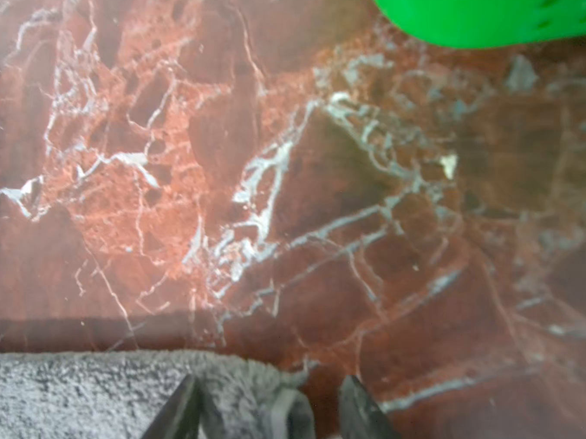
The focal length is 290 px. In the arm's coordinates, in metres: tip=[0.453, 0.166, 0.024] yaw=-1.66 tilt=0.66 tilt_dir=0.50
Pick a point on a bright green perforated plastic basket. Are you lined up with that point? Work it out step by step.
Bright green perforated plastic basket: pixel (526, 14)
Spot straight below the gripper: (274, 375)
Gap right in the image: about 0.070 m
Gap up in the image: about 0.095 m
Image right, in the arm's axes = (cos(yaw), sin(yaw)) = (cos(-1.66), sin(-1.66)) = (-0.089, -0.996)
Image up, in the arm's axes = (-sin(yaw), cos(yaw)) = (0.996, -0.089)
Move = gap right * image right + gap up * image up = 0.070 * (-0.089, -0.996) + 0.095 * (0.996, -0.089) = (0.088, -0.078) m
Target = tip + move = (0.453, 0.166) + (0.088, -0.078) = (0.541, 0.088) m
Distance to move = sqrt(0.088^2 + (-0.078)^2) = 0.118 m
Lined up (within 0.02 m)? 0.118 >= 0.02, so no
